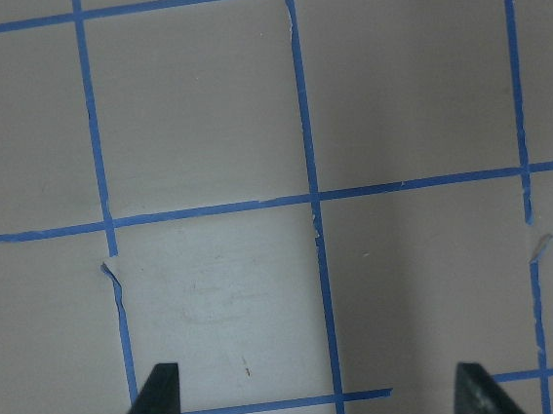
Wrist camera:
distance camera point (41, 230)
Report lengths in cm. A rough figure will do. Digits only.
53
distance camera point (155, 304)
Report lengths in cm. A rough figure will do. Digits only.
53
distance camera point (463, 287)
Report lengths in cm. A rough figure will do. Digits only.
52
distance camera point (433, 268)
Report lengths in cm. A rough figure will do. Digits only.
52
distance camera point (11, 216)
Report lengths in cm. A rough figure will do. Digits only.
53
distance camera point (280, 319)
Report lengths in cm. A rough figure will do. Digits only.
53
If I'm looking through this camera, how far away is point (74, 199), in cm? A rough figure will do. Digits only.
52
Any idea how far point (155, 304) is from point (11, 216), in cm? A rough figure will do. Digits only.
20
